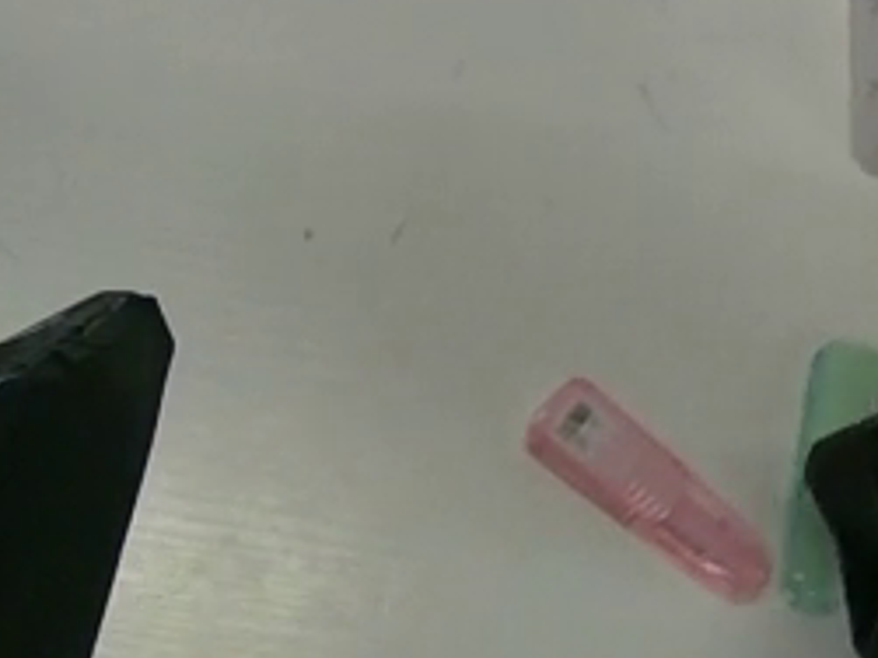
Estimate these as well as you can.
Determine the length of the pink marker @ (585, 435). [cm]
9 centimetres

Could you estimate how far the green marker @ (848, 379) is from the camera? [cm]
44 centimetres

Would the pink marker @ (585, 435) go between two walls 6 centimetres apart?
Yes

